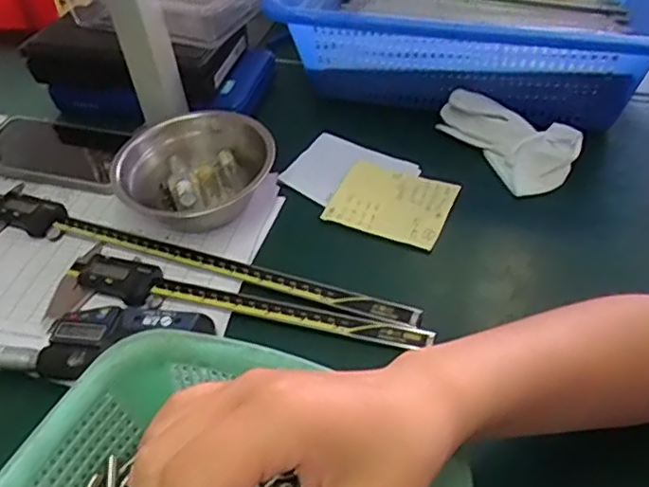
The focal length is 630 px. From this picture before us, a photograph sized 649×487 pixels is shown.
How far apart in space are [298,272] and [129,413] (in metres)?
0.222

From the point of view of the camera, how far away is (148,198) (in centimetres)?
53.6

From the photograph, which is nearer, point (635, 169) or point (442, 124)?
point (635, 169)

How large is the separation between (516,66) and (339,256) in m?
0.209

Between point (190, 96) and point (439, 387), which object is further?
point (190, 96)

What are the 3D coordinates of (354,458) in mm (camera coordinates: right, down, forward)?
(10, 71, 211)

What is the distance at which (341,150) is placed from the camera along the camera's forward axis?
56.6cm

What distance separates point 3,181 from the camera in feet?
1.860

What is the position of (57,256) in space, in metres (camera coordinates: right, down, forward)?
(-0.212, 0.010, 0.504)

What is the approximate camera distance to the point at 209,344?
1.167 feet

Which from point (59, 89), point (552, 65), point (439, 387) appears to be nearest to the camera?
point (439, 387)

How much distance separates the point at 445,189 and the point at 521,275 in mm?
95

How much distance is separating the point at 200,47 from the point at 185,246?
186 mm

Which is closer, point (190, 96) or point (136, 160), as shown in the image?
point (136, 160)

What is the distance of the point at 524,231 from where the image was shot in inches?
20.23

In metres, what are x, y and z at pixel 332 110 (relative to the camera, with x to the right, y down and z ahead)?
(0.007, -0.131, 0.624)

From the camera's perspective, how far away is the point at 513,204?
516 millimetres

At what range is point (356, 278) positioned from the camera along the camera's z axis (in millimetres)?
538

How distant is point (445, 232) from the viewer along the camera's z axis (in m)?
0.499

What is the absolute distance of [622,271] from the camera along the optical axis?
1.678 feet

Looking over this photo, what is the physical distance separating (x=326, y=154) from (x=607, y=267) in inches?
9.90

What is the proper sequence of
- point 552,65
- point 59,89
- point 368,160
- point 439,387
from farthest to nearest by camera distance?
point 59,89
point 368,160
point 552,65
point 439,387

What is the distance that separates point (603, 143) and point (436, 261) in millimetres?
179
